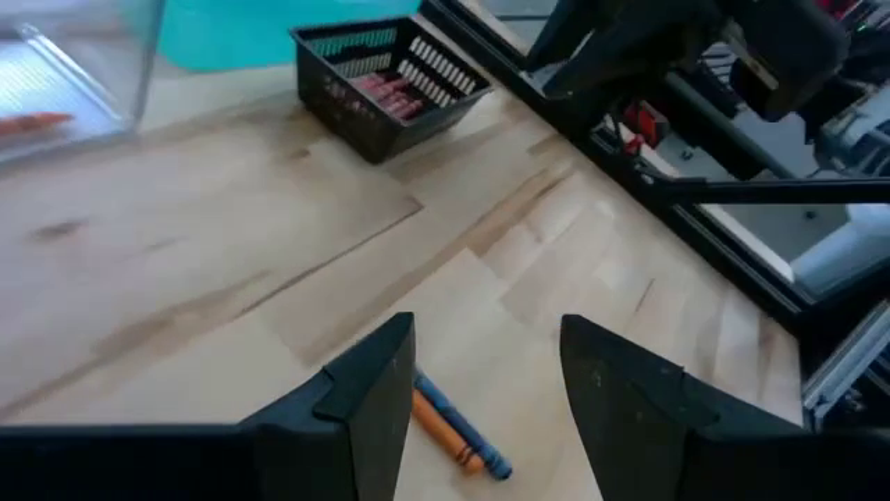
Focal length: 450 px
* **side shift to align with the black basket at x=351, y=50 (cm):** 9 to the left
* **left-right and up-down from the gripper axis to the blue crayon at x=498, y=466 (cm):** 2 to the right, 13 down
* **gripper-frame offset to the orange crayon at x=437, y=426 (cm):** 2 to the left, 11 down, 9 forward
* **the black basket distance from viewpoint (cm):** 37
